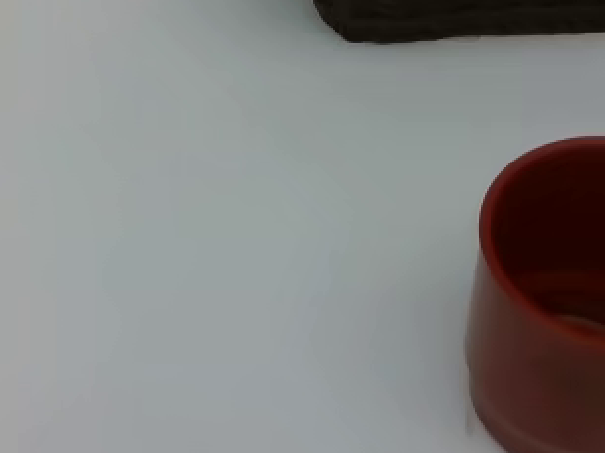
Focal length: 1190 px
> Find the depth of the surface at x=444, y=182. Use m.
0.508 metres
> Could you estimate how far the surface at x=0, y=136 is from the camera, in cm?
51.4 centimetres
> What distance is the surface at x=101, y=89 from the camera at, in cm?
53.5 centimetres
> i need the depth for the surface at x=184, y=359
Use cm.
44.6 centimetres
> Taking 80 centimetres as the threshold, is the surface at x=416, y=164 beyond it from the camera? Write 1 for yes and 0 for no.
0
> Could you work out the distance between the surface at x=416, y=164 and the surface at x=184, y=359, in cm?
13.8 centimetres
